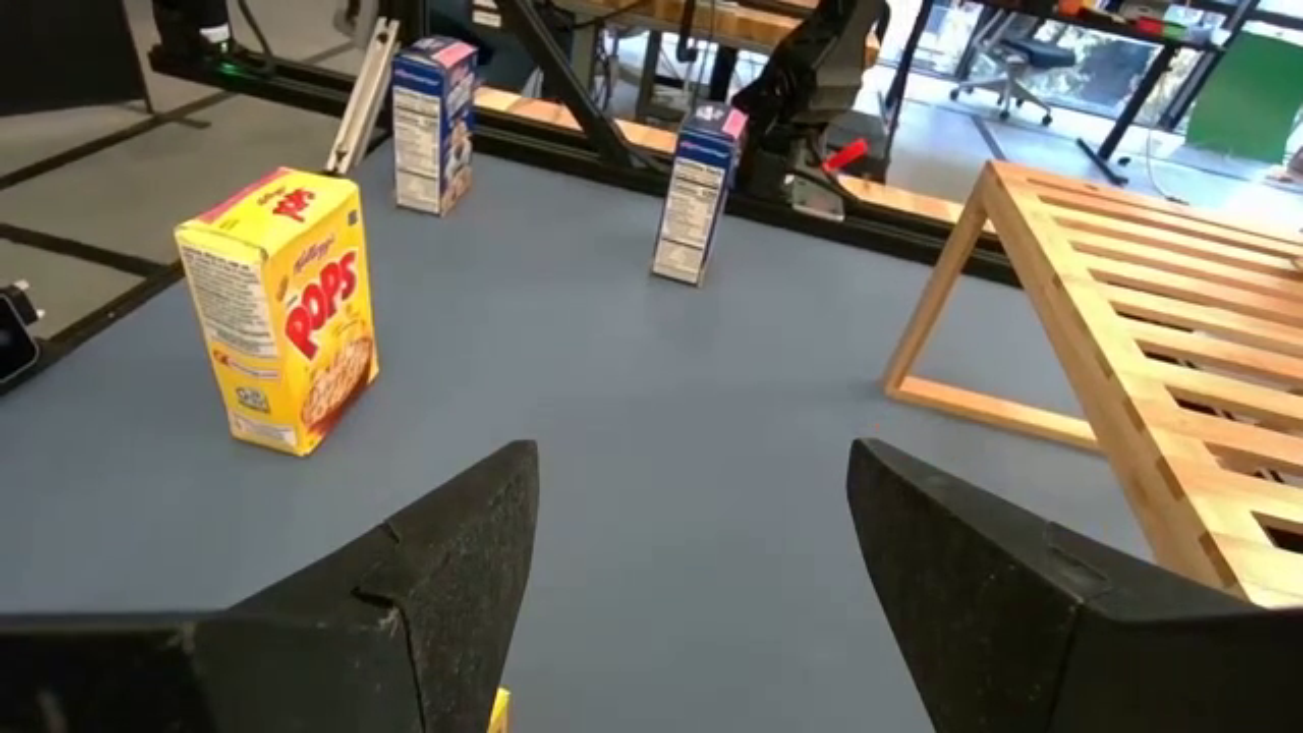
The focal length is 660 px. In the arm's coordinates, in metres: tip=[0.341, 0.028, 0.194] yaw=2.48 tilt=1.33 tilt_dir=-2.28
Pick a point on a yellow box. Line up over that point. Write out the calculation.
Yellow box: pixel (273, 247)
Going straight down, the gripper lands: below the image
Error right in the image: about -0.151 m
Error up in the image: about 0.163 m
Image right, in the arm's axes = (cos(yaw), sin(yaw)) = (cos(2.48), sin(2.48)) = (-0.789, 0.614)
Image up, in the arm's axes = (-sin(yaw), cos(yaw)) = (-0.614, -0.789)
Move = error right * image right + error up * image up = -0.151 * (-0.789, 0.614) + 0.163 * (-0.614, -0.789) = (0.019, -0.221) m
New position = tip + move = (0.341, 0.028) + (0.019, -0.221) = (0.360, -0.193) m
Length of the move = sqrt(0.019^2 + (-0.221)^2) = 0.222 m
Lined up before moving (within 0.02 m)? 0.222 >= 0.02, so no
